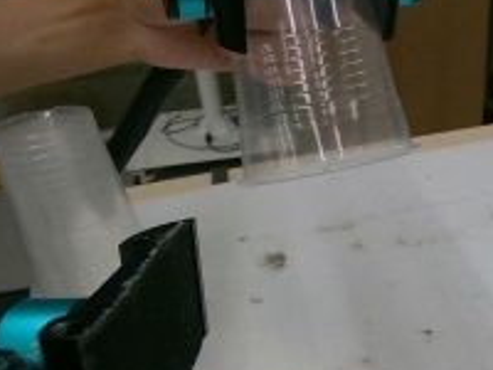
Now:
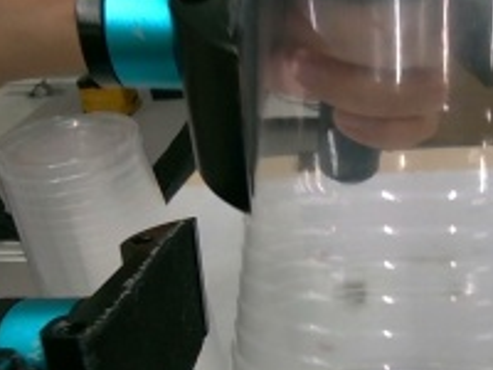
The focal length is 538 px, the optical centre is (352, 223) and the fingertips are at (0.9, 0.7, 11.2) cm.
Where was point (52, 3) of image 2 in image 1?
[24, 32]
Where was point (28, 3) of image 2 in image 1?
[1, 35]
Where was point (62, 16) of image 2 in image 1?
[34, 40]
